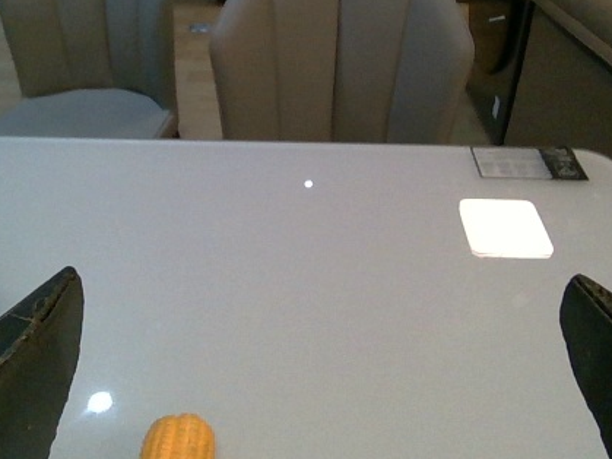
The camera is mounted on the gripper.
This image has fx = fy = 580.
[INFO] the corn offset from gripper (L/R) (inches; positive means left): 2.9
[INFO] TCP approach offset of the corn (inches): 6.3
